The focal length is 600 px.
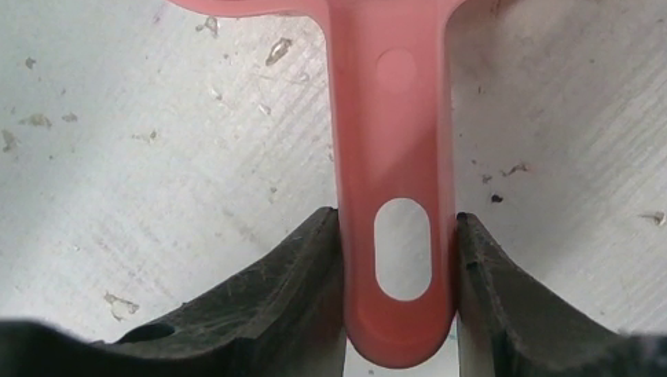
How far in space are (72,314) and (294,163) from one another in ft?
0.394

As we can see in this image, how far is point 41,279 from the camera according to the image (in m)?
0.253

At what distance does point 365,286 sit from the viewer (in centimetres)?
9.4

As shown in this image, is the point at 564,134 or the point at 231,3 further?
the point at 564,134

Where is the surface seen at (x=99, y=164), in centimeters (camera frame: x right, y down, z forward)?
(-8.2, -0.9, 22.4)

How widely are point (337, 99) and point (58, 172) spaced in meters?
0.143

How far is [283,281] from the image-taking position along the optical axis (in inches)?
3.82

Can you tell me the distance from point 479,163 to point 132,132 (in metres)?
0.119

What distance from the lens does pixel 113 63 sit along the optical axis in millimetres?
208

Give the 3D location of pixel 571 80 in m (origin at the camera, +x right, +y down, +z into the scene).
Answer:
(0.068, -0.031, 0.161)

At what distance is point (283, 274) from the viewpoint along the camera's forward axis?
0.330ft

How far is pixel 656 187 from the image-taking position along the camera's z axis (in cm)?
16.3

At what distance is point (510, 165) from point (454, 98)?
0.088ft

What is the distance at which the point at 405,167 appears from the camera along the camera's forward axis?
0.132m

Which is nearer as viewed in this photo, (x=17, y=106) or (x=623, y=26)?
(x=623, y=26)

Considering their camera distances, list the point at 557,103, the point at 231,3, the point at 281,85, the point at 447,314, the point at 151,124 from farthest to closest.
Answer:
the point at 151,124 → the point at 281,85 → the point at 557,103 → the point at 231,3 → the point at 447,314

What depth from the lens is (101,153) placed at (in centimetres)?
22.3

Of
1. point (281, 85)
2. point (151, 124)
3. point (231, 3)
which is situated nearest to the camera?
point (231, 3)

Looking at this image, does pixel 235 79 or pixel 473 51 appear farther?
pixel 235 79

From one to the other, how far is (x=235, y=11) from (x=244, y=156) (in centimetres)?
7.3

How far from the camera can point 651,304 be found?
0.576 ft

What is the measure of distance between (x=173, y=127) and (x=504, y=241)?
0.116 metres

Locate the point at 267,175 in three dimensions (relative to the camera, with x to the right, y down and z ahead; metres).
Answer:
(-0.021, -0.005, 0.204)
